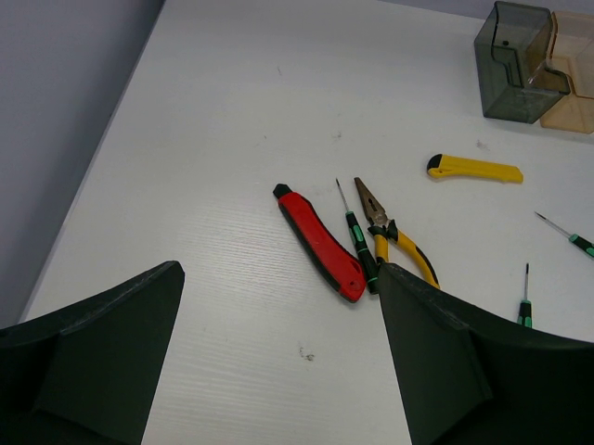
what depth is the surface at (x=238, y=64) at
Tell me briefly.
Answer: Around 0.500 m.
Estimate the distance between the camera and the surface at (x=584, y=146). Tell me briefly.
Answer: I'd estimate 0.487 m.
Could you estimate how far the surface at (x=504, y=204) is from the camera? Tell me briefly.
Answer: 0.442 m from the camera.
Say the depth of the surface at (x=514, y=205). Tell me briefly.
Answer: 0.442 m from the camera.
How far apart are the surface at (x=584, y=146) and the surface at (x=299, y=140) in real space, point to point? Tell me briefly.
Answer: Best guess: 0.389 m.
